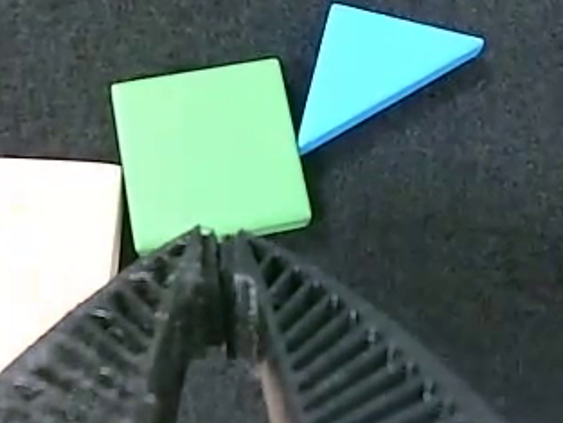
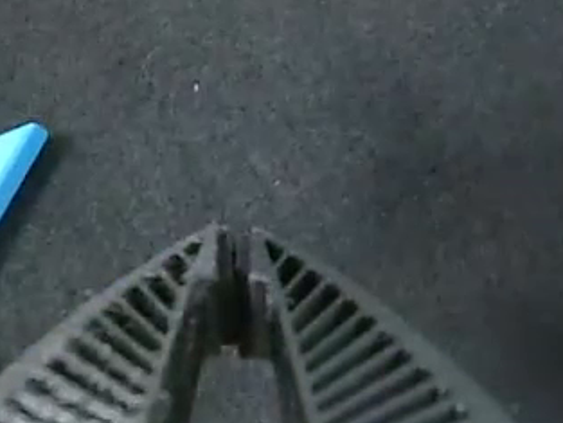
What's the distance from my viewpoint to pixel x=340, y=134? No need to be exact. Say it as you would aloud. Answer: eighteen centimetres
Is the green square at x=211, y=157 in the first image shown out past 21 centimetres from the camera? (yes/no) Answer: no
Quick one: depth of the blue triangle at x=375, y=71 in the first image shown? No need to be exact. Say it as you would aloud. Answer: seventeen centimetres
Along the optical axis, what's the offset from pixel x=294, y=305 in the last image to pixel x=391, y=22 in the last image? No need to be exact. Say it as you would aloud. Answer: seven centimetres
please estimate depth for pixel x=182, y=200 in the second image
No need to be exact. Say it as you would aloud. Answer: eighteen centimetres
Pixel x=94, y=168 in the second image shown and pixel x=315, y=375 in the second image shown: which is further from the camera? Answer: pixel x=94, y=168 in the second image shown
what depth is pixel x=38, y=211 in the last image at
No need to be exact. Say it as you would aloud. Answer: nineteen centimetres
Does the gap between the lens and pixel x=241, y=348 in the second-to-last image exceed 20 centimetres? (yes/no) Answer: no
